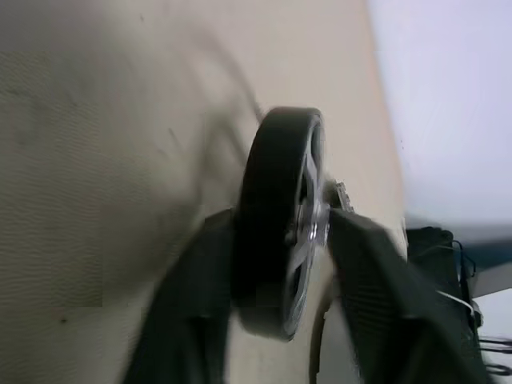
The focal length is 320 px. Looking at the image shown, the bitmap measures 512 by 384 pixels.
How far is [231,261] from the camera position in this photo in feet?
0.284

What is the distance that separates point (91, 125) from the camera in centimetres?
7.3

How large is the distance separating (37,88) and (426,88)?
0.661m

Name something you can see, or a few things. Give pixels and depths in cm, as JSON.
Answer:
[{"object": "rotor", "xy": [276, 216], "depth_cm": 9.0}]

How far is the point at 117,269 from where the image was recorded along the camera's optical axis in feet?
0.246

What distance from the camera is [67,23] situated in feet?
0.229

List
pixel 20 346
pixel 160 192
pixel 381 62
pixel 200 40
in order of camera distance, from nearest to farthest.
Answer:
pixel 20 346 → pixel 160 192 → pixel 200 40 → pixel 381 62

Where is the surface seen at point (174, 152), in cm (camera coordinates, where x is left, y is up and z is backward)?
(2.4, 1.2, -9.4)

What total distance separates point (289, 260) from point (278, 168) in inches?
1.07

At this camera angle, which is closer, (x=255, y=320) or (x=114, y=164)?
(x=114, y=164)

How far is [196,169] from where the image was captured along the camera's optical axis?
0.331 feet

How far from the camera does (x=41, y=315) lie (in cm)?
6.1

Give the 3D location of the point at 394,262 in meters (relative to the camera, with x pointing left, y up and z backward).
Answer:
(-0.031, -0.015, -0.070)

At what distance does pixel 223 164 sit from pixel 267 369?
0.274ft

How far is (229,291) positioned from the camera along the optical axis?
0.279ft

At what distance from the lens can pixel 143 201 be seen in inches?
3.26

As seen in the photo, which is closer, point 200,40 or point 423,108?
point 200,40

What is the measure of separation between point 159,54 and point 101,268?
0.206 feet
